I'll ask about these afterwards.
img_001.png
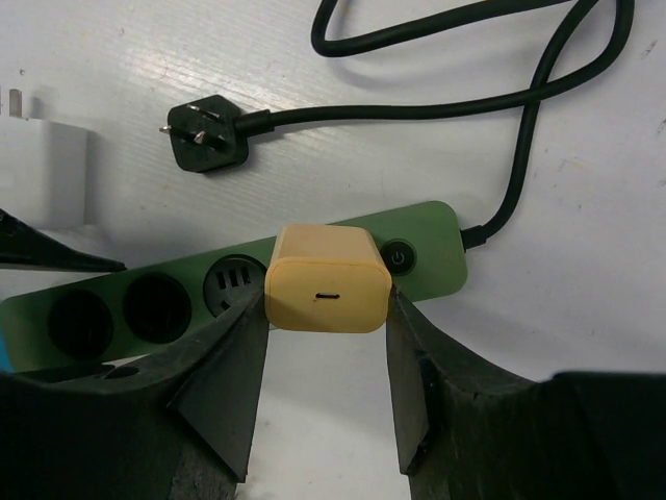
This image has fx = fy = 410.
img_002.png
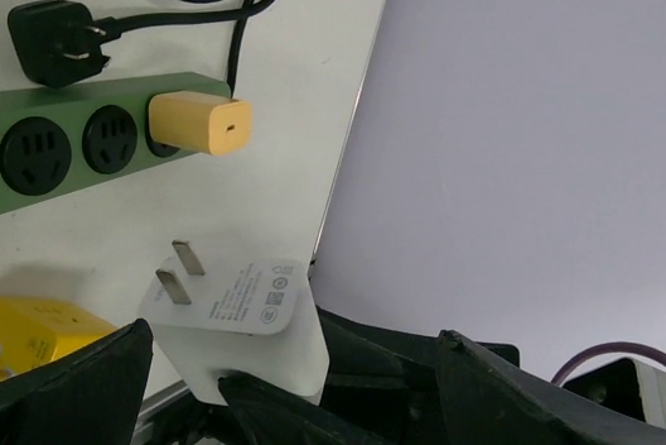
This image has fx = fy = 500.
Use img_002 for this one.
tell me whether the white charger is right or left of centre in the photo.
left
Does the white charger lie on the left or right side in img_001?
left
